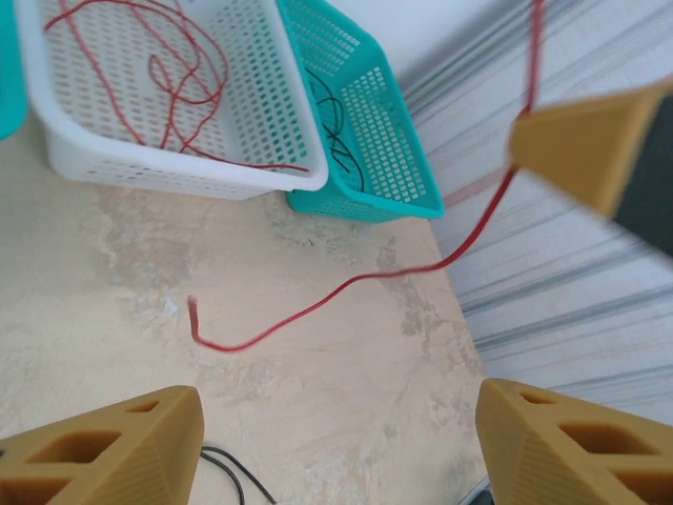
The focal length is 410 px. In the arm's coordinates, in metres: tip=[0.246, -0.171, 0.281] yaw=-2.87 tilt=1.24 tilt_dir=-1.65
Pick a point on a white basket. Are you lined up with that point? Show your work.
White basket: at (263, 125)
Spot straight below the gripper: (20, 490)
Offset right in the picture ≈ 0.082 m
Offset up in the picture ≈ 0.368 m
Picture right, in the arm's axes = (cos(yaw), sin(yaw)) = (cos(-2.87), sin(-2.87)) = (-0.963, -0.268)
Picture up, in the arm's axes = (-sin(yaw), cos(yaw)) = (0.268, -0.963)
Move = offset right * picture right + offset up * picture up = 0.082 * (-0.963, -0.268) + 0.368 * (0.268, -0.963) = (0.020, -0.376) m
New position = tip + move = (0.246, -0.171) + (0.020, -0.376) = (0.266, -0.547) m
Distance to move = sqrt(0.020^2 + (-0.376)^2) = 0.377 m
Lined up (within 0.02 m)? 0.377 >= 0.02, so no
